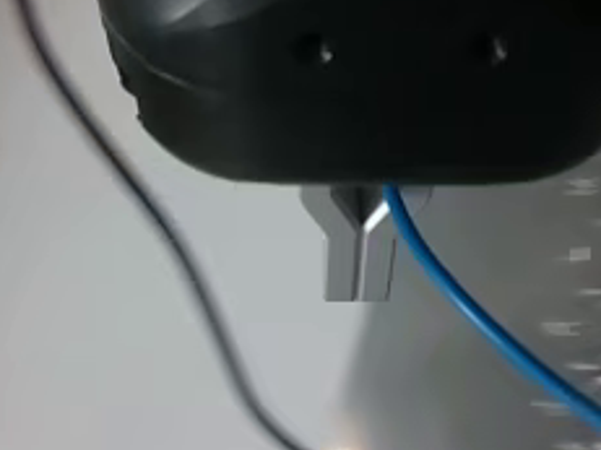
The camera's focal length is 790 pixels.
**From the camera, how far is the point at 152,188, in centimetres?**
Maybe 26.0 cm.

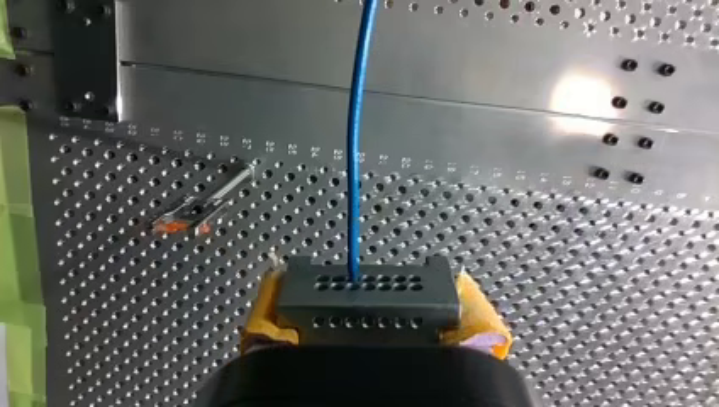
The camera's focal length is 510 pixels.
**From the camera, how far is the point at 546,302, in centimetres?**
Maybe 47.9 cm.

